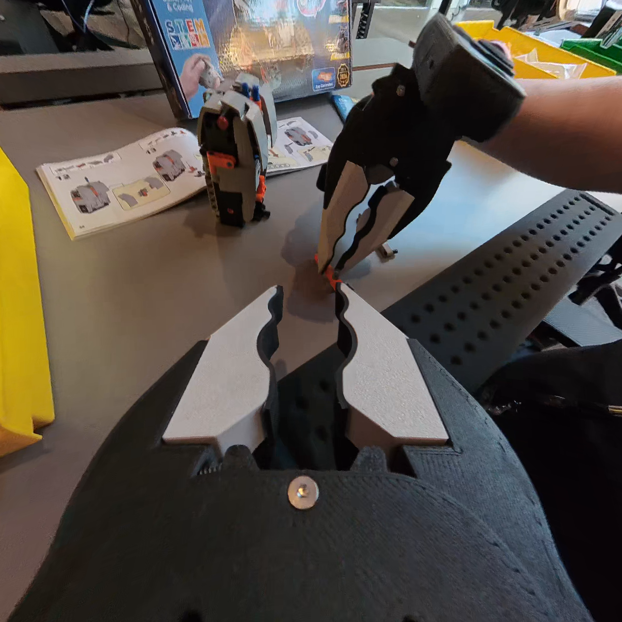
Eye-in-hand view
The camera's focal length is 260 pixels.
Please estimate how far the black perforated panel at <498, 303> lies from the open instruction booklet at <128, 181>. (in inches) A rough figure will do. 17
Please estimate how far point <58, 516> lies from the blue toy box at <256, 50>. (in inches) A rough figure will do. 21
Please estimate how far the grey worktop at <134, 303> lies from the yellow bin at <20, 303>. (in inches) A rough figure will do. 3
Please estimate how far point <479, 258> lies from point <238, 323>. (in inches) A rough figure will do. 12
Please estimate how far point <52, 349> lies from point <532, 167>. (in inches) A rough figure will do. 18
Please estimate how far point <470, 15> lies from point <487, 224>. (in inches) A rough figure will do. 228
